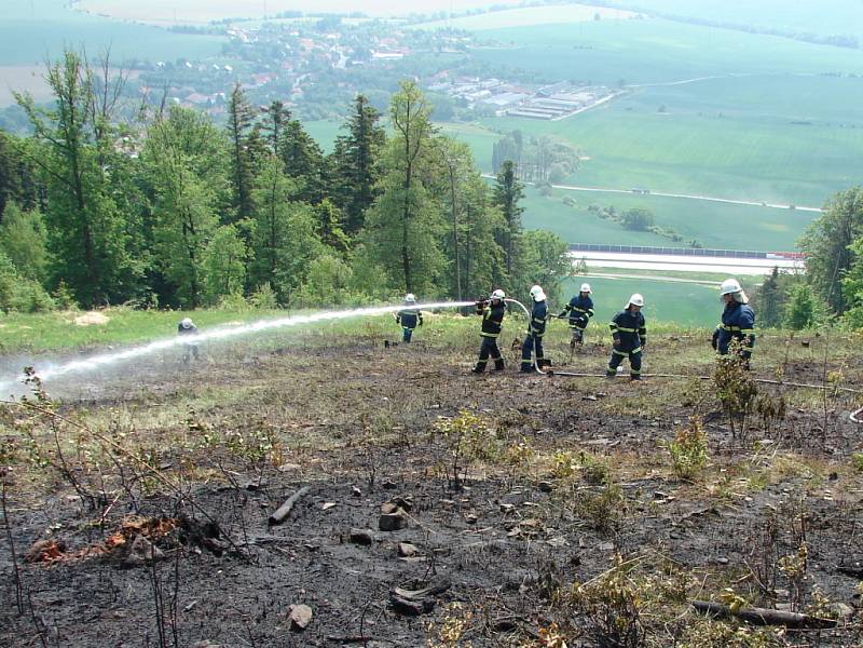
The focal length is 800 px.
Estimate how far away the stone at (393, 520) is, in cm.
826.6
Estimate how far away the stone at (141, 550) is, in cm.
738.1
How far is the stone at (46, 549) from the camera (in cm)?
753.9
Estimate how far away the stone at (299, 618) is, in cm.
644.1
